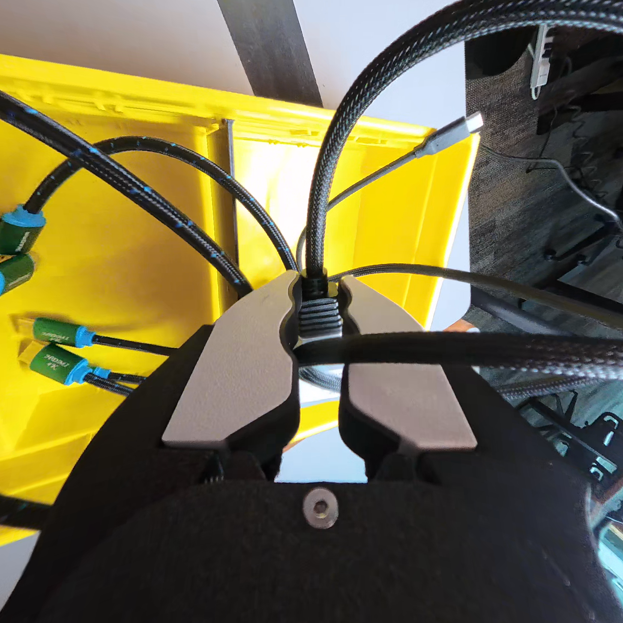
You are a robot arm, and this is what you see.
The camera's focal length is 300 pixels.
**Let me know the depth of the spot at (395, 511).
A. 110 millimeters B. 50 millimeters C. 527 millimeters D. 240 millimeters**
B

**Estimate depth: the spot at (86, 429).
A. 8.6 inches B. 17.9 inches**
A

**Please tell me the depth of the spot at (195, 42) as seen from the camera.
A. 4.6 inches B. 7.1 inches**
B

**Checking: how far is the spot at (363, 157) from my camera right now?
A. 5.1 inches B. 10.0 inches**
B

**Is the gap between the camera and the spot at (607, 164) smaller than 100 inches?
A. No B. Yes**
B

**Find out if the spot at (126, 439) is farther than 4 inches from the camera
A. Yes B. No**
B

